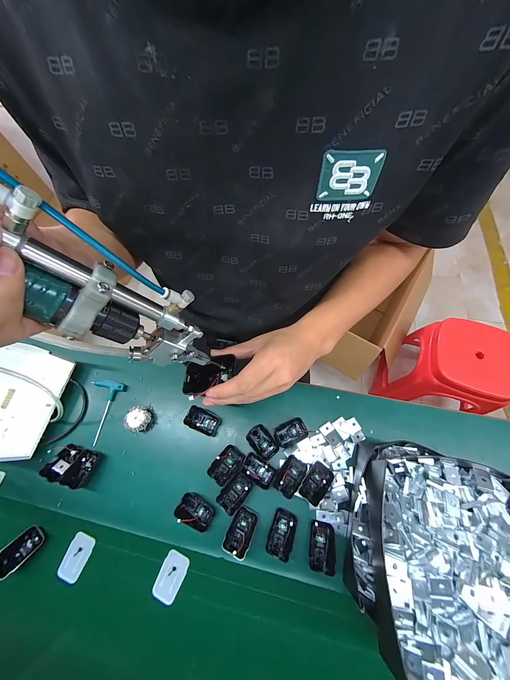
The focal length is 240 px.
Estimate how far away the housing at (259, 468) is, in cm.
47.0
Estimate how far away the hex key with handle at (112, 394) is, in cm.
53.4
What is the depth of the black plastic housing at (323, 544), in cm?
41.5
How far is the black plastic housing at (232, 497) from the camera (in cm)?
44.7
